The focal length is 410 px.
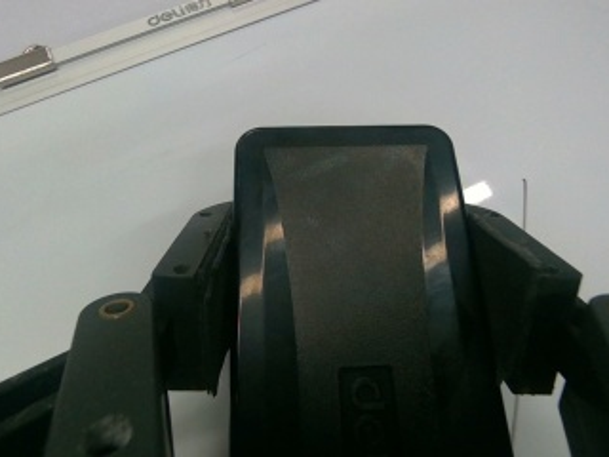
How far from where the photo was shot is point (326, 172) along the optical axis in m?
0.085

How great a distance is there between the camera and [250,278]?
0.251 feet

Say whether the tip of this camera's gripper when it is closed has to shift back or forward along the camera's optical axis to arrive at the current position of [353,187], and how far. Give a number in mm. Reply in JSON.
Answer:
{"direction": "back", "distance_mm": 28}

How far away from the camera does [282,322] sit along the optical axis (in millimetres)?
73

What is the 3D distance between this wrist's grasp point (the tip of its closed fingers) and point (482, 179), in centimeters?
4.8

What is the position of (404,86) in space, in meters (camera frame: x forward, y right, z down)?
(0.134, 0.032, -0.046)

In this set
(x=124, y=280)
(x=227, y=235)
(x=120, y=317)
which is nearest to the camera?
(x=120, y=317)

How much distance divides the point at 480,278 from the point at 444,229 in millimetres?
12

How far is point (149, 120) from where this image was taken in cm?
12.8

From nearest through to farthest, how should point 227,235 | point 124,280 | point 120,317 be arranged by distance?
point 120,317 → point 227,235 → point 124,280

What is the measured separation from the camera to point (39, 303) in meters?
0.110

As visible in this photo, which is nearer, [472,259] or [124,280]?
[472,259]

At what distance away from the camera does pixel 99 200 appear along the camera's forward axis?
119 millimetres

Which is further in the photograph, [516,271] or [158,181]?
[158,181]

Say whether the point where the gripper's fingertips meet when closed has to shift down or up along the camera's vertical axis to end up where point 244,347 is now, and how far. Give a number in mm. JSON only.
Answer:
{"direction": "down", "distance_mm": 19}

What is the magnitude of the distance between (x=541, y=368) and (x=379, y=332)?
0.091 feet

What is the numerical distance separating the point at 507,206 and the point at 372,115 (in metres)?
0.049

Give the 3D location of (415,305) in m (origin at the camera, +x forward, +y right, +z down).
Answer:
(0.075, 0.020, 0.014)

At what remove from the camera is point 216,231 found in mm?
82

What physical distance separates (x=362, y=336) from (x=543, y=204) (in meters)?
0.080

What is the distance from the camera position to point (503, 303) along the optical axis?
0.074 metres

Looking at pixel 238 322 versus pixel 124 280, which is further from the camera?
pixel 124 280

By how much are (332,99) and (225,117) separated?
0.034 metres

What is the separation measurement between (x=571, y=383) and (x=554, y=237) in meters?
0.063

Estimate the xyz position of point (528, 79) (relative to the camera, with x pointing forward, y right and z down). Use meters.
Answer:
(0.136, 0.074, -0.049)

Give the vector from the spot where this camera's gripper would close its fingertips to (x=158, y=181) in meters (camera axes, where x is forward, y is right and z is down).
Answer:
(0.010, -0.052, -0.016)

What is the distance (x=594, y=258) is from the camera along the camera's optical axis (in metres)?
0.115
